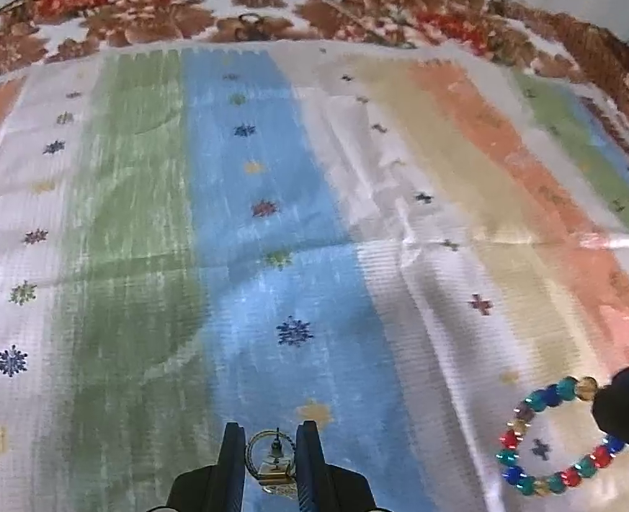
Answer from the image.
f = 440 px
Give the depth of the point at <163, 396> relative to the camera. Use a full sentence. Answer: The point at <163, 396> lies at roughly 23.7cm from the camera.
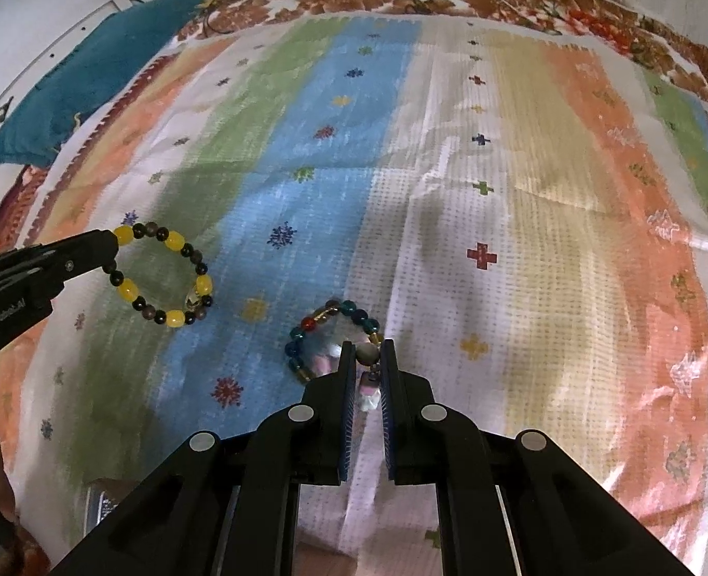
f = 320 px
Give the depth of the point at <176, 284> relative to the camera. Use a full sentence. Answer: The point at <176, 284> lies at roughly 22.5cm from the camera.
